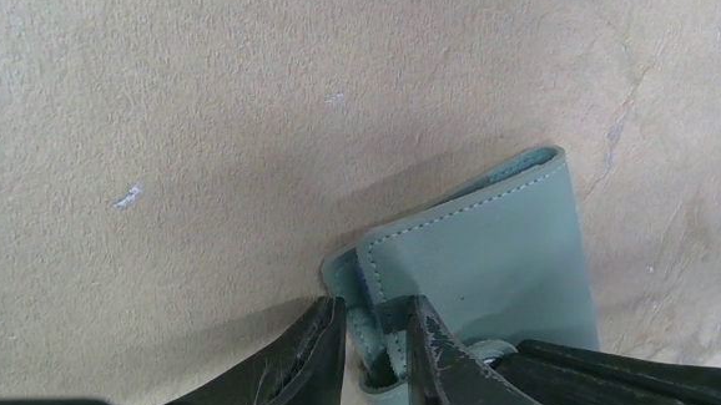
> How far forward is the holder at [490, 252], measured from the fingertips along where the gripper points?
1.6 centimeters
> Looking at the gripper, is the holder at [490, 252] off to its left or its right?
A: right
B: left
A
